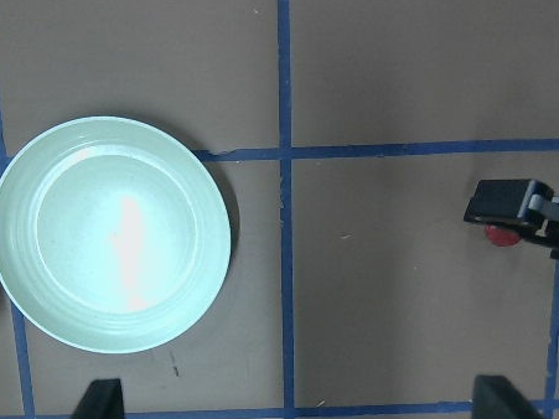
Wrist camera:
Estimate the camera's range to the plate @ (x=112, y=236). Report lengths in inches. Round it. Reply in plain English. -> The plate @ (x=112, y=236) has a depth from the camera of 19 inches.
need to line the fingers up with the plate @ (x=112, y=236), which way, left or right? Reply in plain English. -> To line up with the plate @ (x=112, y=236), the gripper must shift left.
